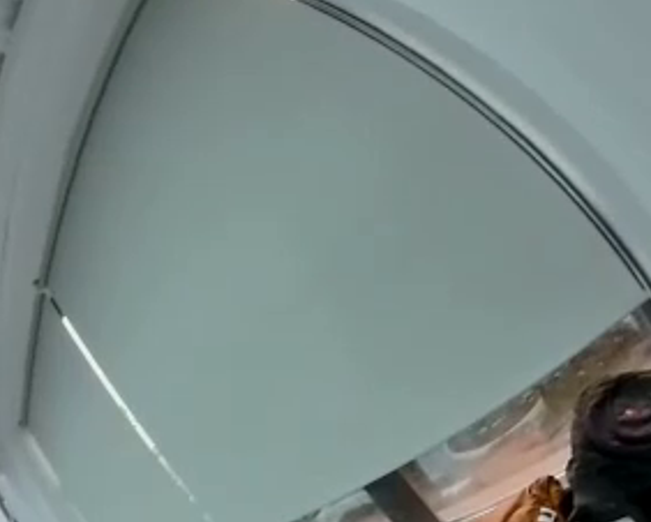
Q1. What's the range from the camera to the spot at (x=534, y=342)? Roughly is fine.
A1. 761 millimetres

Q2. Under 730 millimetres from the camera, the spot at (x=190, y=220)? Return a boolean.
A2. false

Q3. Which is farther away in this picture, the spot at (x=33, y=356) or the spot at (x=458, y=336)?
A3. the spot at (x=33, y=356)

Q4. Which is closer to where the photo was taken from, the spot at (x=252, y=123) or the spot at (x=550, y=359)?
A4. the spot at (x=550, y=359)

